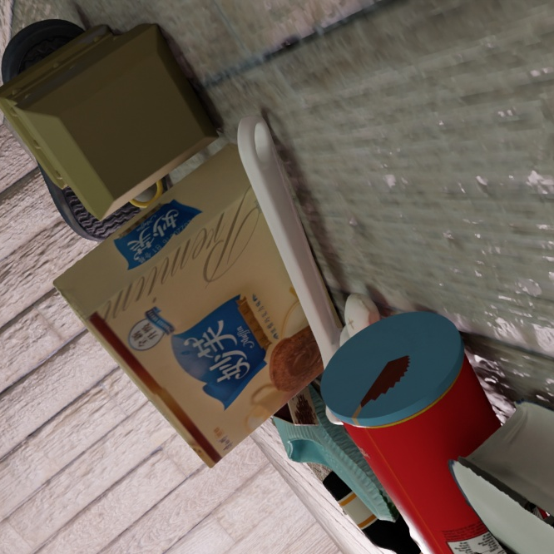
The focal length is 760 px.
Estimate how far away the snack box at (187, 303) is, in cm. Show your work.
Edge pixels: (139, 213), (290, 400)
Physical span ≈ 17.4 cm
Span in the image = sqrt((290 - 139)^2 + (400 - 213)^2) = 240 px
Distance = focal length * physical span / span in the image = 760 * 17.4 / 240 = 55.1 cm
